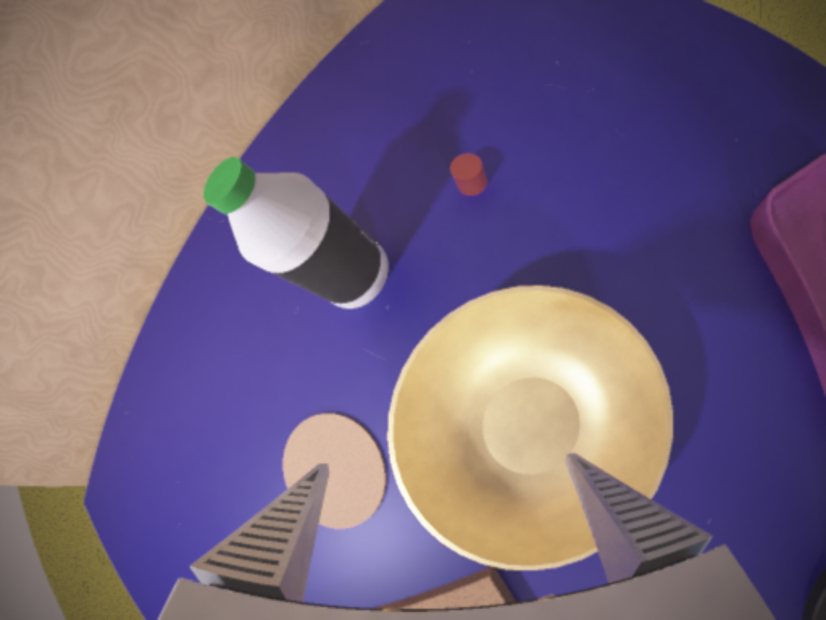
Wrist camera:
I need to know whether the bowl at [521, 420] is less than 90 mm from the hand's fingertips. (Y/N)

N

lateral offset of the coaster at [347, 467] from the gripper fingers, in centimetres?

Probably 6.7 cm to the left.

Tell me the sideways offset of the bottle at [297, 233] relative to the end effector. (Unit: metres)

For the bottle at [297, 233]: 0.081 m to the left.

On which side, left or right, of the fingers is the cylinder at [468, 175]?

From what I can see, right.

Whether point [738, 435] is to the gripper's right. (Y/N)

Y

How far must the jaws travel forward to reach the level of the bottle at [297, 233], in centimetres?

Estimated 10.6 cm.

